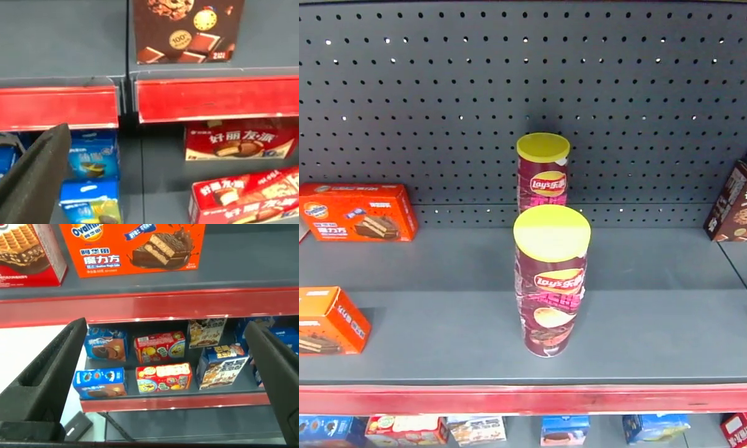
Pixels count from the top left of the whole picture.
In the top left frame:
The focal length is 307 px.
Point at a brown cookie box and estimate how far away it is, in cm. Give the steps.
Pixel: (186, 15)
Edge pixels: (134, 20), (240, 20)
Size in the image = 240 − 134 = 106 px
True size ≈ 8.9 cm
Depth = focal length × true size / size in the image = 307 × 8.9 / 106 = 25.8 cm
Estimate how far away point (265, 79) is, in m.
0.285
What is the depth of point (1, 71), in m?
0.282
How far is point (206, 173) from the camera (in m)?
0.699
